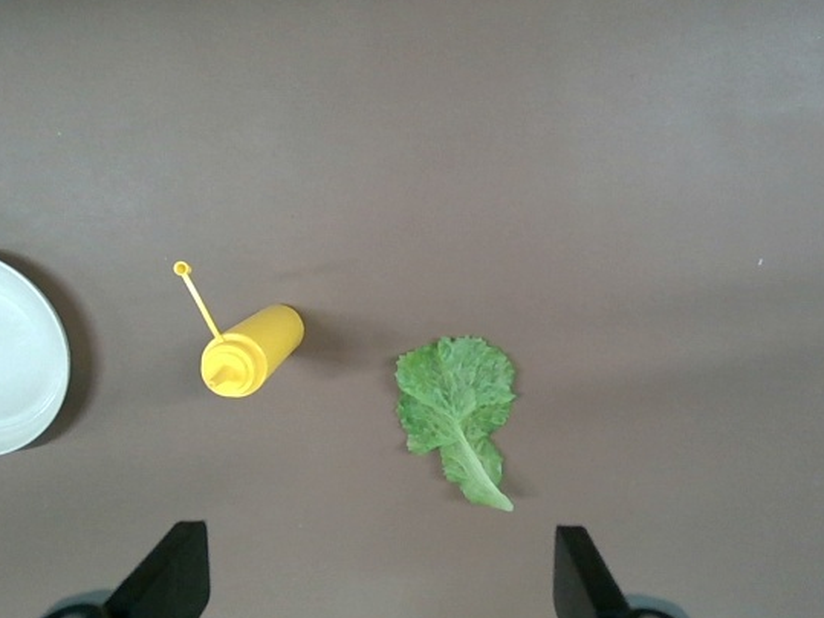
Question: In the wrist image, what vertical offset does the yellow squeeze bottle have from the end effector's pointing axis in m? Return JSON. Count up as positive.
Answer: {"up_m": 0.011}

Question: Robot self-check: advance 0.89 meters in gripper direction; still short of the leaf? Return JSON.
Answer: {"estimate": false}

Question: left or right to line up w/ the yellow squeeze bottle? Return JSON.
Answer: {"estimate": "left"}

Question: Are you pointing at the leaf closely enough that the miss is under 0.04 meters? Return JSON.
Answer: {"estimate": false}

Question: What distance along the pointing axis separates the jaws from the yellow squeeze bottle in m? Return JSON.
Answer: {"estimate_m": 0.253}

